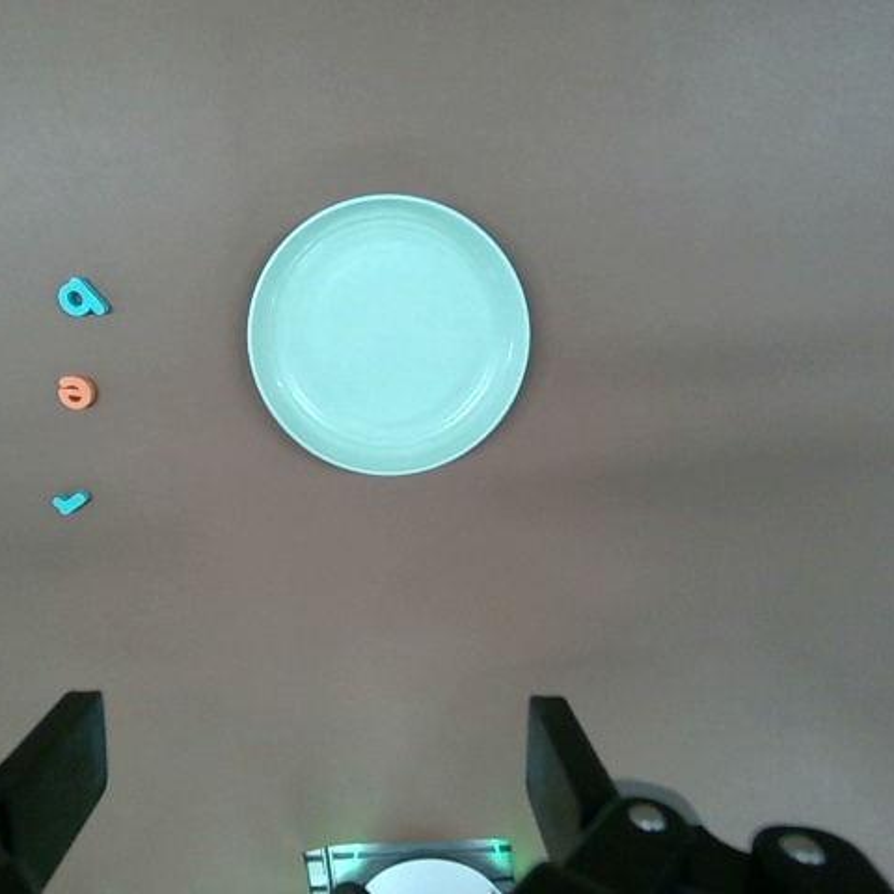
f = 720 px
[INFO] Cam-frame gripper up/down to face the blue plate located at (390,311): up
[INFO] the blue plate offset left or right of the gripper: right by 1.1 inches
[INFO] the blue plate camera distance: 20.6 inches
